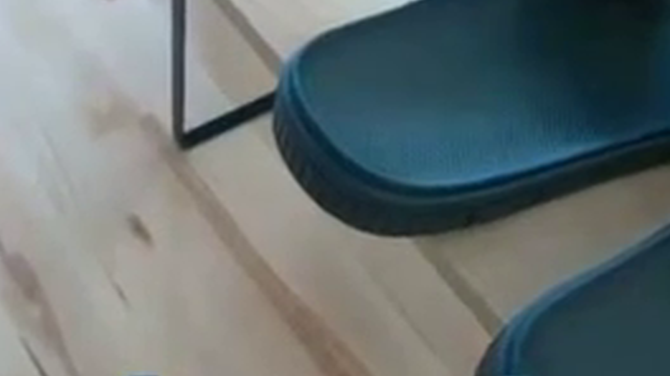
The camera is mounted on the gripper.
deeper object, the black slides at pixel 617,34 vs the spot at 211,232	The spot at 211,232.
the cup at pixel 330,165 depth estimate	No cup in view.
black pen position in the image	No black pen in this image.
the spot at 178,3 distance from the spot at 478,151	18 cm.
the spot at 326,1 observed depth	36 cm.
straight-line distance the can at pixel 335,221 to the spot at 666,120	Not visible.
